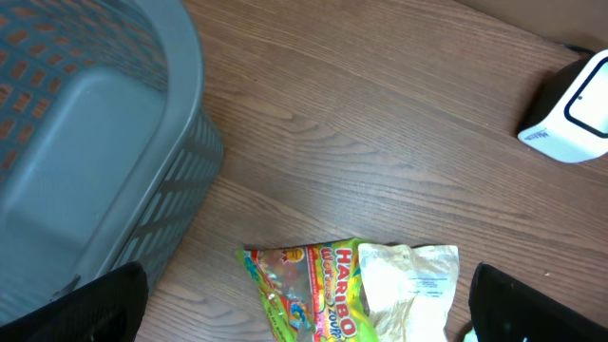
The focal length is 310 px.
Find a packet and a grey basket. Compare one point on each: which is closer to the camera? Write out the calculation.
Packet: pixel (410, 275), depth ≈ 38.5 cm
Grey basket: pixel (110, 143), depth ≈ 43.3 cm
Compare the depths: 38.5 < 43.3
Closer to the camera: packet
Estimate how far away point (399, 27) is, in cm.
45.4
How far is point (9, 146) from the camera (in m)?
0.399
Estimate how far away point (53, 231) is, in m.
0.423
